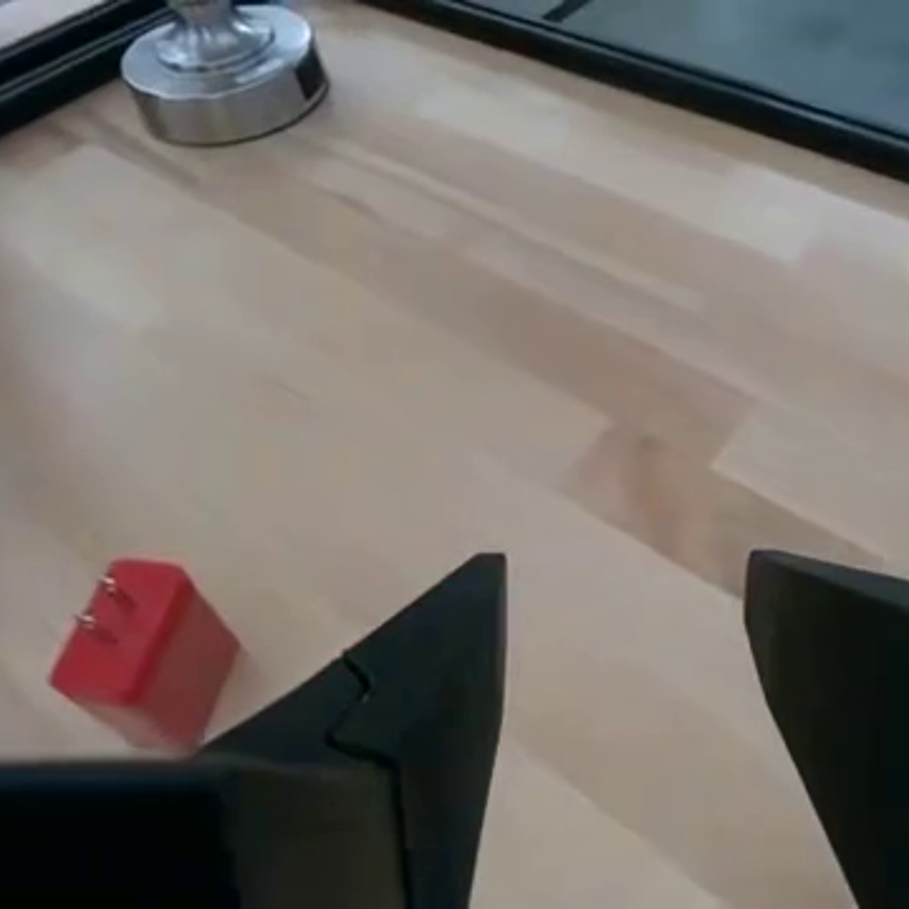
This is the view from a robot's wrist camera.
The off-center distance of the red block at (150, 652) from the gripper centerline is 14.0 centimeters to the left.
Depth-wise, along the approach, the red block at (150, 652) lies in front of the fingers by 12.3 centimeters.
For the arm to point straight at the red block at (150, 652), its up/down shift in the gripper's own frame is 9.4 centimeters down.
